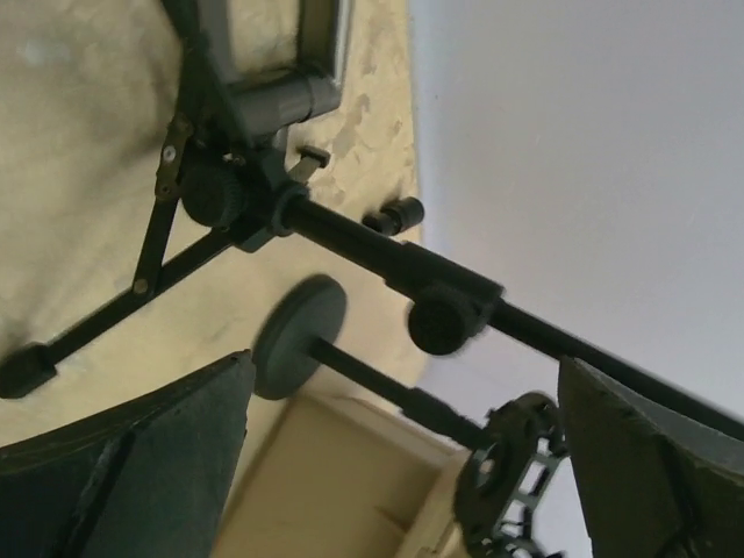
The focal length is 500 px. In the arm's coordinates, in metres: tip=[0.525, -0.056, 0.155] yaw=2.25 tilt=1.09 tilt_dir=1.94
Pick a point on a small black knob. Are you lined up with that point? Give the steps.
Small black knob: pixel (214, 197)
Going straight down, the gripper lands at: (60, 175)
Gap right in the image ≈ 0.018 m
Gap up in the image ≈ 0.002 m
Image right, in the arm's axes = (cos(yaw), sin(yaw)) = (cos(2.25), sin(2.25)) = (-0.628, 0.778)
Image up, in the arm's axes = (-sin(yaw), cos(yaw)) = (-0.778, -0.628)
Move = gap right × image right + gap up × image up = 0.018 × (-0.628, 0.778) + 0.002 × (-0.778, -0.628) = (-0.013, 0.013) m
Target = tip + move = (0.525, -0.056) + (-0.013, 0.013) = (0.512, -0.043) m
Distance to move = √((-0.013)² + 0.013²) = 0.018 m
Lined up (within 0.02 m)? 0.018 < 0.02, so yes
